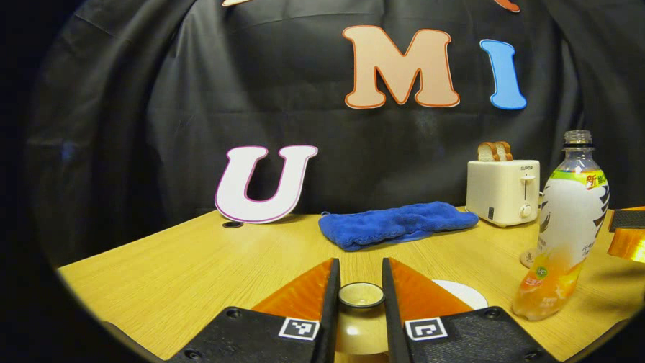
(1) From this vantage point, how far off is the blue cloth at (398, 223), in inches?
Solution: about 16.7 inches
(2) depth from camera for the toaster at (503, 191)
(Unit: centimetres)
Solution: about 36.3 centimetres
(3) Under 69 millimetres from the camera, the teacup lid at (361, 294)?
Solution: no
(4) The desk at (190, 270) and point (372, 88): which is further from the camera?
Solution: point (372, 88)
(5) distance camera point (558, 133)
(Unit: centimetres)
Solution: about 42.7 centimetres
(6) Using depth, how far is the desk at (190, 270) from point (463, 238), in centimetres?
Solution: about 46.9 centimetres
